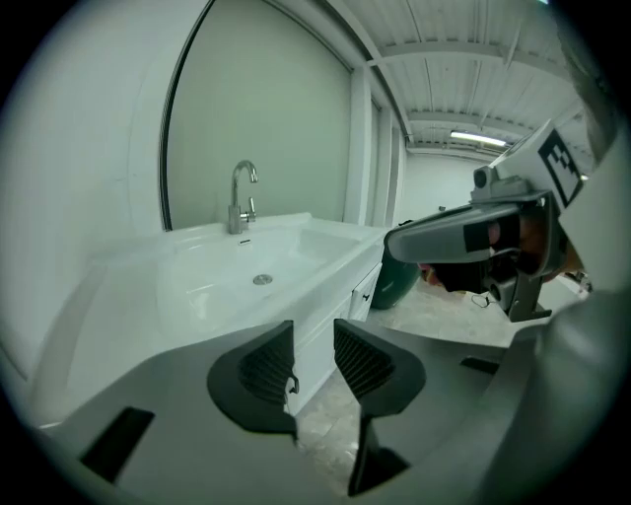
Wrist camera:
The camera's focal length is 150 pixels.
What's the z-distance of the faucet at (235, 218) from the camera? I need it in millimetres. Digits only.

505

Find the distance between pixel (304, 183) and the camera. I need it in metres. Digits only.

1.04

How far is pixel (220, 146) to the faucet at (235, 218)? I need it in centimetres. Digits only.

39

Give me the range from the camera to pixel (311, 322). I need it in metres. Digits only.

0.27

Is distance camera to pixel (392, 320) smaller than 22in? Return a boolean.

false

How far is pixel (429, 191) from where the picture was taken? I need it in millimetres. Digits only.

3530

